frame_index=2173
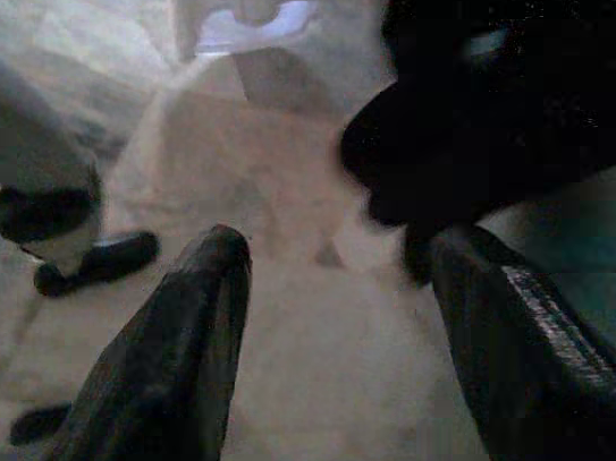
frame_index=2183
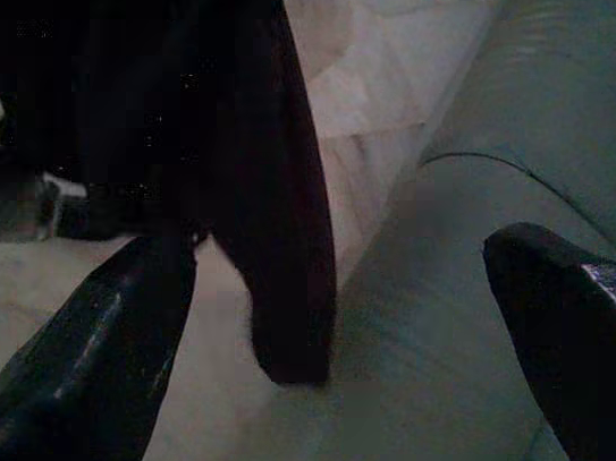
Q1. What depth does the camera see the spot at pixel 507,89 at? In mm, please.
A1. 498

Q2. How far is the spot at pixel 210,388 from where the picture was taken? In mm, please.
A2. 731

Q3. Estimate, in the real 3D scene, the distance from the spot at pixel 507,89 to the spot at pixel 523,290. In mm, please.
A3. 479

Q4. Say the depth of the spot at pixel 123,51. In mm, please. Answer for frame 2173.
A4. 862

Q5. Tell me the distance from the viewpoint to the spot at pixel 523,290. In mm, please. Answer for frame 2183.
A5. 87

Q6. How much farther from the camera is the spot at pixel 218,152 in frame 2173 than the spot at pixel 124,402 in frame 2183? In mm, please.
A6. 743

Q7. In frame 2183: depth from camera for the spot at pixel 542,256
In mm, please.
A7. 80

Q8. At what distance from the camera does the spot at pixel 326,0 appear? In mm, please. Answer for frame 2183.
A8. 871

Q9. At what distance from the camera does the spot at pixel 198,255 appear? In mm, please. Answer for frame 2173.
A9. 83

